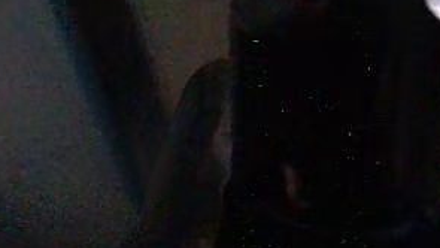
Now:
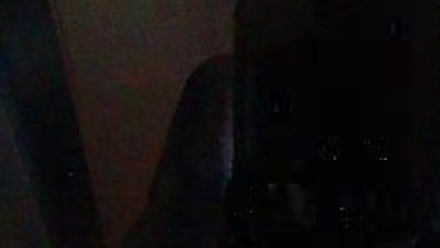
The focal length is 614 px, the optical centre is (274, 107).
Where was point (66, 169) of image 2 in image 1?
out of view
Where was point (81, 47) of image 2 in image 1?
hidden
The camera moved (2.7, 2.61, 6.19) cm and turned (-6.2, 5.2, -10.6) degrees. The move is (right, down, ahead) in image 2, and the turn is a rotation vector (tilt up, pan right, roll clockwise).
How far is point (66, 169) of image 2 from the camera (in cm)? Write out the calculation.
Match in image 1: out of view, so can't triangulate
Depth by eye ≈ 43.6 cm
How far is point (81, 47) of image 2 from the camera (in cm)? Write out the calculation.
Match in image 1: hidden, so can't triangulate
Depth by eye ≈ 39.4 cm
